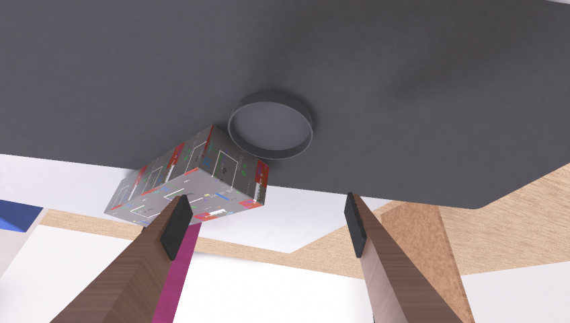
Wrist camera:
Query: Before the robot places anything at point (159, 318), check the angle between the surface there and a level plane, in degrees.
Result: 90
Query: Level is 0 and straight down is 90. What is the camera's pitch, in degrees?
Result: 35
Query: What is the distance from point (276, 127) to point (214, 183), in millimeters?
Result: 68
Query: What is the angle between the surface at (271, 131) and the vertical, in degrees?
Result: 90
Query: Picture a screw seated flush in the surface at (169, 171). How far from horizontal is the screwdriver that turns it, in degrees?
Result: 0
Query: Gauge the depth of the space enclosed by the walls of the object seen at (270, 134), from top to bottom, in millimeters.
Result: 9
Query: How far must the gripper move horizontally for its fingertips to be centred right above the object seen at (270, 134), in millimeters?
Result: 24
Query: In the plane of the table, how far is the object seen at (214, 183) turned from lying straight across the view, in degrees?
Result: 37
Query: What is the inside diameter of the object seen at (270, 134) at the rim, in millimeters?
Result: 64
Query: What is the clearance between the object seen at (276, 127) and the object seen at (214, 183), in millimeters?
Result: 9
